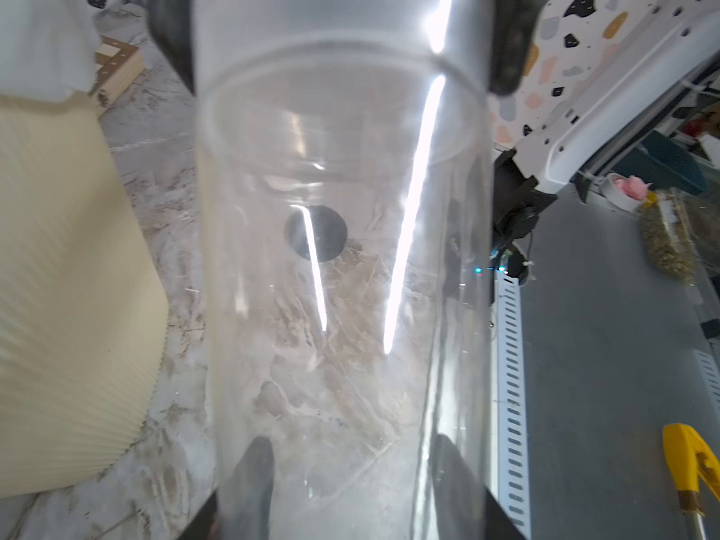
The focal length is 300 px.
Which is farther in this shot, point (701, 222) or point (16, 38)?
point (701, 222)

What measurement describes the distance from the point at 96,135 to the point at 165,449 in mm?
255

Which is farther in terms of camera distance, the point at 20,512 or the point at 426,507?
the point at 20,512

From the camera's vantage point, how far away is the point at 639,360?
49.3 centimetres

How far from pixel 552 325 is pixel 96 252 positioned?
1.824ft

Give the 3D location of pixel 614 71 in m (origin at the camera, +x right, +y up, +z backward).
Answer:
(0.247, 0.180, -0.305)

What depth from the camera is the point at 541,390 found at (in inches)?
16.33

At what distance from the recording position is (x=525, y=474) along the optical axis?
349 millimetres

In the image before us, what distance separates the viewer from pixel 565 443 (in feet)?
1.261

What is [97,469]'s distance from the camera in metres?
0.232

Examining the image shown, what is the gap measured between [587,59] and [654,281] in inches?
16.43

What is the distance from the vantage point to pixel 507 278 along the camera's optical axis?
50.3cm

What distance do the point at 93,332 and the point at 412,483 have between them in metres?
0.186

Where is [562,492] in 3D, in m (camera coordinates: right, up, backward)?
(0.237, -0.244, -0.350)

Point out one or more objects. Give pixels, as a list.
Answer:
- jar (344, 280)

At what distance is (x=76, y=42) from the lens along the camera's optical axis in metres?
0.109

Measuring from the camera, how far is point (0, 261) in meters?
0.095

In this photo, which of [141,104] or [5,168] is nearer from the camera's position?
[5,168]
